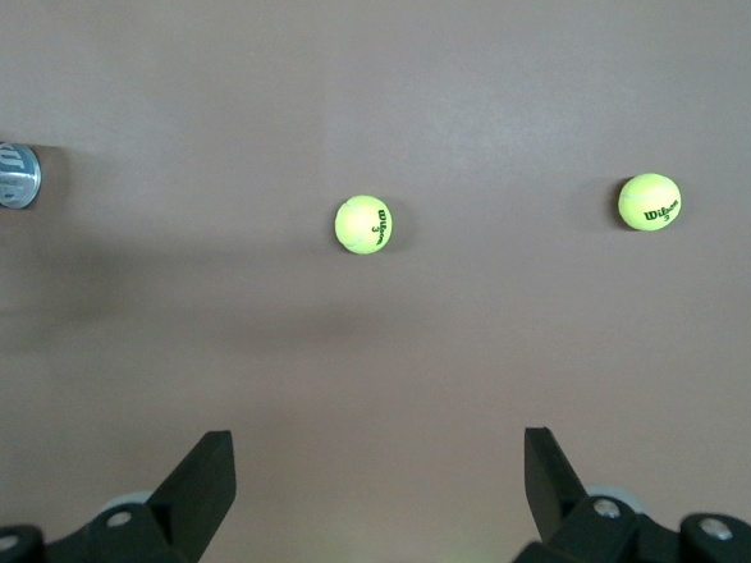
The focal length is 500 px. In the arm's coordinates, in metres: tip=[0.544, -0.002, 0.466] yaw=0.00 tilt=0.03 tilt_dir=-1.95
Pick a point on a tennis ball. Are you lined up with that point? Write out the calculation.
Tennis ball: pixel (362, 218)
Spot straight below the gripper: (404, 251)
Error right in the image ≈ -0.046 m
Error up in the image ≈ 0.047 m
Image right, in the arm's axes = (cos(yaw), sin(yaw)) = (cos(0.00), sin(0.00)) = (1.000, 0.000)
Image up, in the arm's axes = (-sin(yaw), cos(yaw)) = (0.000, 1.000)
Move = error right * image right + error up * image up = -0.046 * (1.000, 0.000) + 0.047 * (0.000, 1.000) = (-0.046, 0.047) m
New position = tip + move = (0.544, -0.002) + (-0.046, 0.047) = (0.498, 0.045) m
Distance to move = sqrt((-0.046)^2 + 0.047^2) = 0.066 m
Lined up (within 0.02 m)? 0.066 >= 0.02, so no
